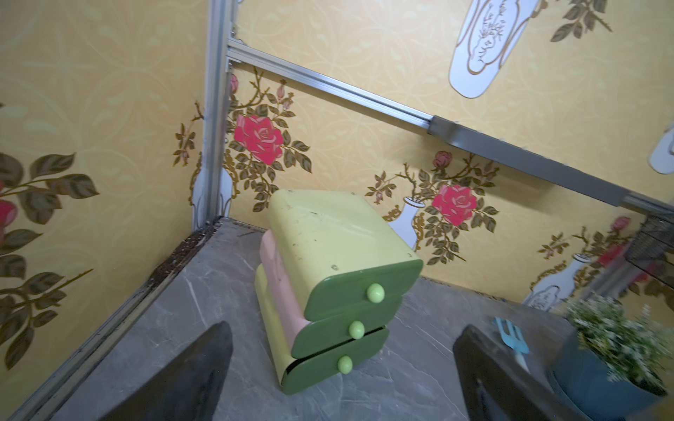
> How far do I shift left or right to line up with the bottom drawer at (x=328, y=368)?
left 16 mm
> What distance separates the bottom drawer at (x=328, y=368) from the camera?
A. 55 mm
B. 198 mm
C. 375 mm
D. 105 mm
C
